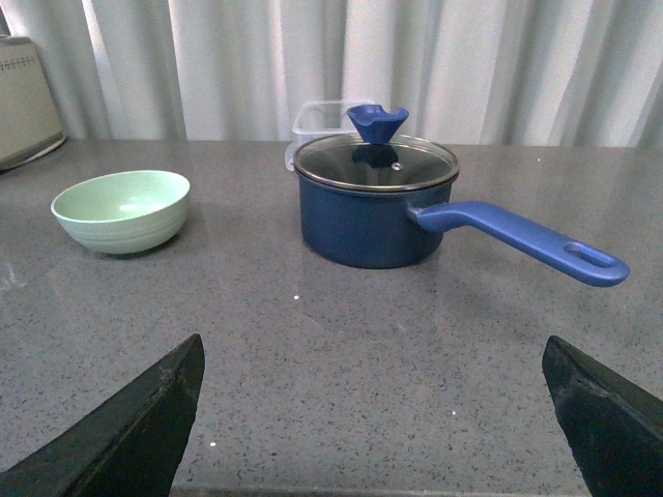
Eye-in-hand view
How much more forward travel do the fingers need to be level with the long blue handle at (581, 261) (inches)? I'd say 5.5 in.
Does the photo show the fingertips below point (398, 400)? No.
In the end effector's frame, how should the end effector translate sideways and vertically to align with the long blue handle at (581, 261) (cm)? Move 14.4 cm right and 6.0 cm down.
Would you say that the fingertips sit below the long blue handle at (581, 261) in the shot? Yes.
